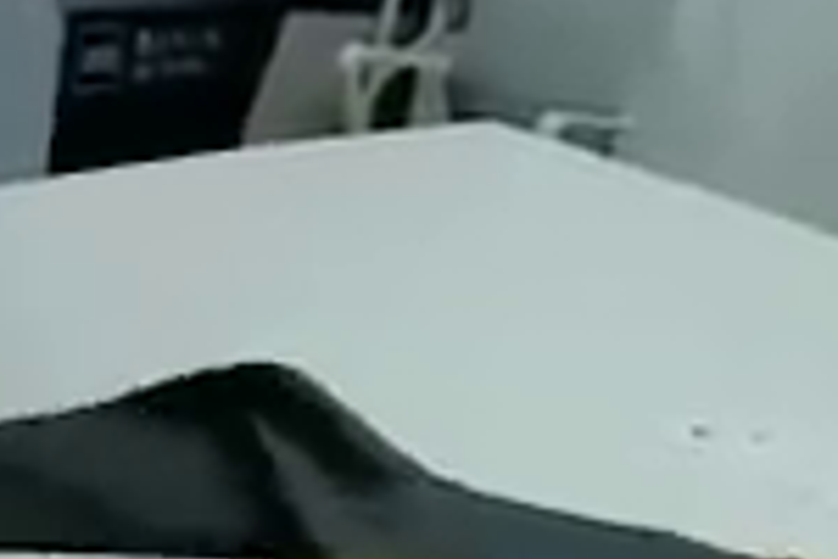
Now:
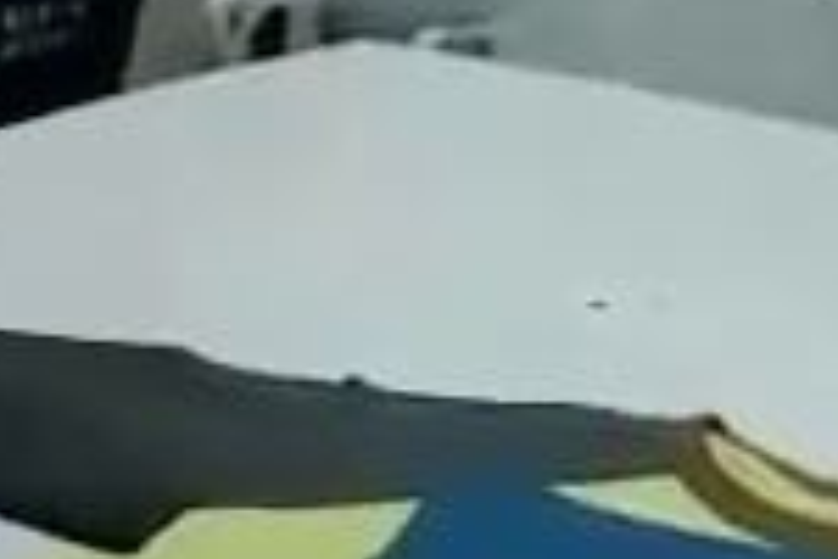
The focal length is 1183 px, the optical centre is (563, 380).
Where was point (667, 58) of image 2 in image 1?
[784, 170]
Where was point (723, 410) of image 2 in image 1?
[807, 556]
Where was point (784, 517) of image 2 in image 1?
out of view
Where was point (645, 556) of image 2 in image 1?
out of view
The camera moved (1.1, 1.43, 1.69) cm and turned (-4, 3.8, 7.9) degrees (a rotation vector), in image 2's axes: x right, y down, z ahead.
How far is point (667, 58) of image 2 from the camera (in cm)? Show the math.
Same point in image 1: (784, 170)
Lens distortion: too large to triangulate
Estimated depth: about 275.6 cm
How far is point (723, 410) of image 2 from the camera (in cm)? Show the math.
Same point in image 1: (807, 556)
Lens distortion: small
Without the rotation = (807, 556) rotated by (4, -3.8, -7.9) degrees = (741, 442)
Shift in y = 442 - 410 = 32 px
Pixels from centre = 442 - 380 = 62 px
Depth = (focal length * move down - pixels from centre * move ahead) / shift = (1183 * 1.43 - 62 * 1.69) / 32 = (1691.69 - 104.78) / 32 = 1586.91 / 32 = 49.6 cm
